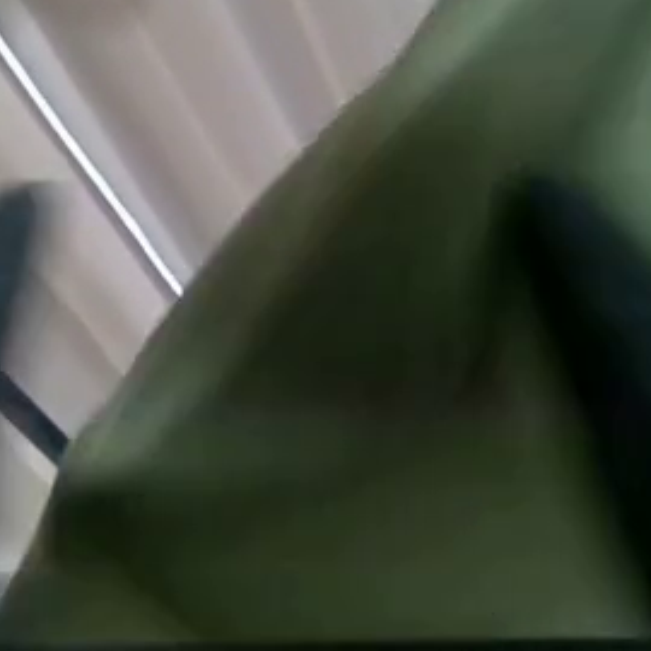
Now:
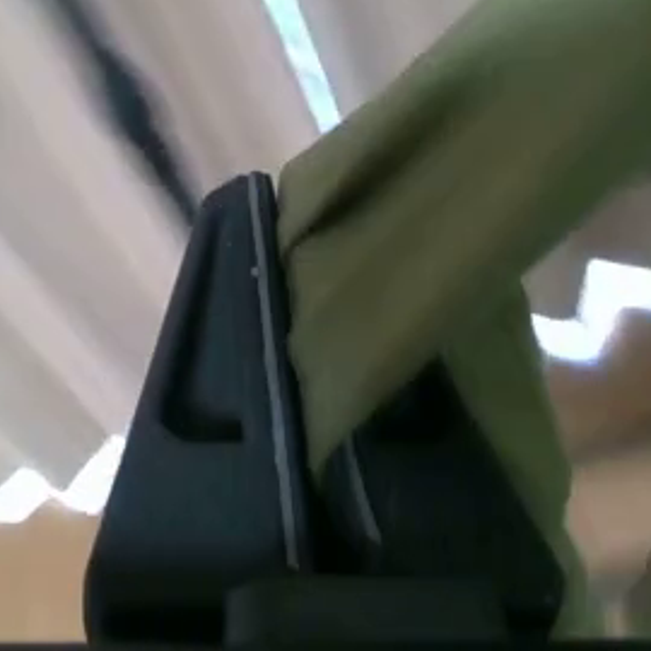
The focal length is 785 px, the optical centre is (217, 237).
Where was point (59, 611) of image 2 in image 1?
out of view
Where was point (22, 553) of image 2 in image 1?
out of view
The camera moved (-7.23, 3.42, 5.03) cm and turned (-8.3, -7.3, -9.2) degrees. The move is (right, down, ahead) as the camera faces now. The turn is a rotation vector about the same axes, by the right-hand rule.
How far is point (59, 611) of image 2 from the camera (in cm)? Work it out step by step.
Same point in image 1: out of view, so can't triangulate
Estimated depth: about 117.2 cm
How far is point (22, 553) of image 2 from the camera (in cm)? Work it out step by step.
Same point in image 1: out of view, so can't triangulate
Estimated depth: about 125.0 cm
